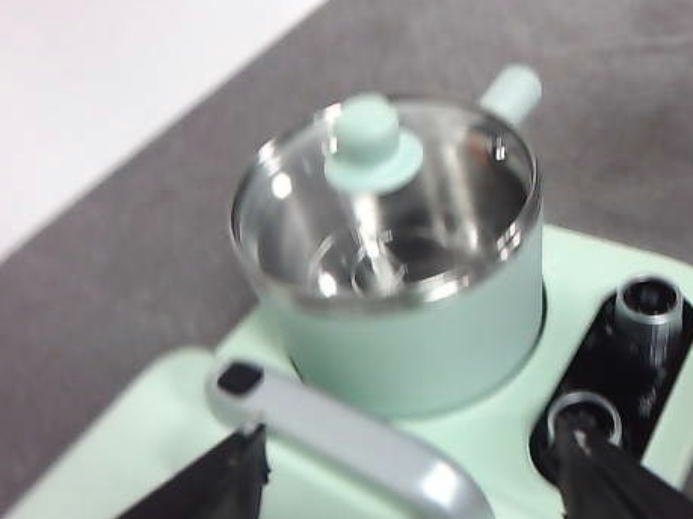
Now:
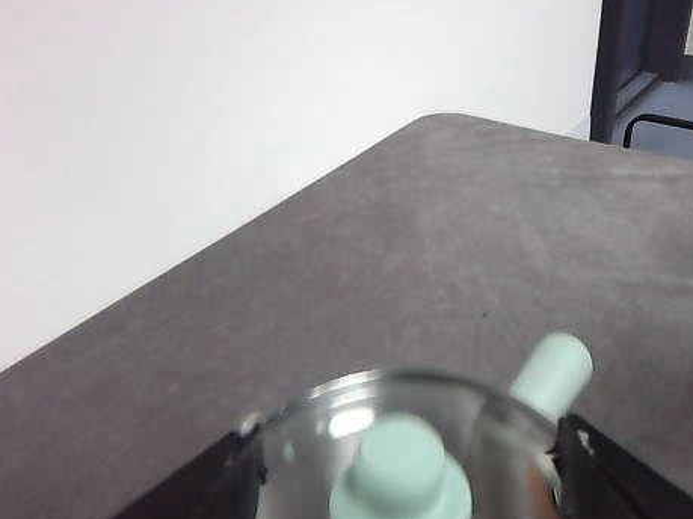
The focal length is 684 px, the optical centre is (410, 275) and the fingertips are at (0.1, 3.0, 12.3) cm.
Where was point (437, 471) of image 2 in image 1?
[391, 127]
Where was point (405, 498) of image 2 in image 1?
[369, 143]
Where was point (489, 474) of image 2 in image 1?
[451, 163]
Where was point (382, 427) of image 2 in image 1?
[353, 106]
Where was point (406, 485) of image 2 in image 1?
[370, 136]
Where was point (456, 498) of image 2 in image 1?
[411, 151]
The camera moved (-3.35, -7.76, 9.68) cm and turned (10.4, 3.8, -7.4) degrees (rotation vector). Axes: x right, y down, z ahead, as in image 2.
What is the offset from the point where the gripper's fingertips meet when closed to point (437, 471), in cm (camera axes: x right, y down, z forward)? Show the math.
In image 1: (391, 127)
Lens distortion: small
Corrected for the turn = (391, 127) rotated by (-10.4, -3.8, 7.4) degrees = (357, 249)
Parallax in y = 249 − 471 = -222 px
Pixels from centre = 249 − 275 = -26 px
Depth = (focal length × move down − pixels from centre × move ahead) / parallax = (684 × (-7.76) − (-26) × 9.68) / (-222) = (-5307.84 − (-251.68)) / (-222) = -5056.16 / (-222) = 22.8 cm
Right of the camera = (x − centre x) × depth / focal length = (437 − 410) × 22.8 / 684 = 0.9 cm
Down from the camera = (y − centre y) × depth / focal length = (471 − 275) × 22.8 / 684 = 6.5 cm
From the fingertips = (right, down, depth) − fingertips = (0.9, 6.5, 22.8) − (0.1, 3.0, 12.3) = (0.8, 3.5, 10.5) cm
Between the fingers? no
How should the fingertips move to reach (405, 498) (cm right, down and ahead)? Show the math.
In image 1: (369, 143)
Lens distortion: small
Corrected for the turn = (369, 143) rotated by (-10.4, -3.8, 7.4) degrees = (334, 261)
Parallax in y = 261 − 498 = -237 px
Pixels from centre = 261 − 275 = -14 px
Depth = (focal length × move down − pixels from centre × move ahead) / parallax = (684 × (-7.76) − (-14) × 9.68) / (-237) = (-5307.84 − (-135.52)) / (-237) = -5172.32 / (-237) = 21.8 cm
Right of the camera = (x − centre x) × depth / focal length = (405 − 410) × 21.8 / 684 = -0.2 cm
Down from the camera = (y − centre y) × depth / focal length = (498 − 275) × 21.8 / 684 = 7.1 cm
From the fingertips = (right, down, depth) − fingertips = (-0.2, 7.1, 21.8) − (0.1, 3.0, 12.3) = (-0.3, 4.1, 9.5) cm
Between the fingers? no
